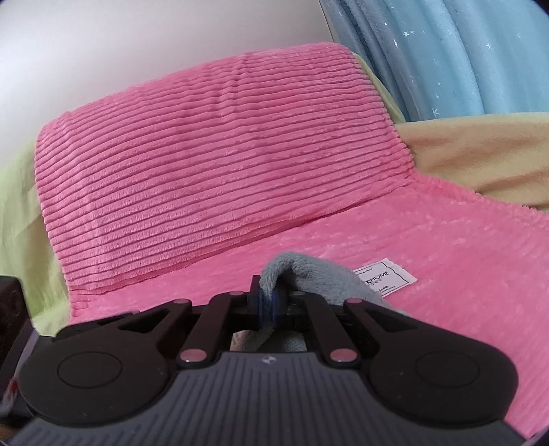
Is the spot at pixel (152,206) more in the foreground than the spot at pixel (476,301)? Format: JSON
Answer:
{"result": false}
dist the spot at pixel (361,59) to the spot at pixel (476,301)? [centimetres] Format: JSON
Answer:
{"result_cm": 75.2}
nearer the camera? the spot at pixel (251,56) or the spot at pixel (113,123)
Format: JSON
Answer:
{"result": "spot at pixel (113,123)"}
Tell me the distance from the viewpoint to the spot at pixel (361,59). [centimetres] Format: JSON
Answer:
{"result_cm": 64.9}
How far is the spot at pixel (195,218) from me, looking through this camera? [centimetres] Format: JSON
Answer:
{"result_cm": 51.0}
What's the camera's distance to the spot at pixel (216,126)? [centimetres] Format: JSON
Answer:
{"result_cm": 53.2}
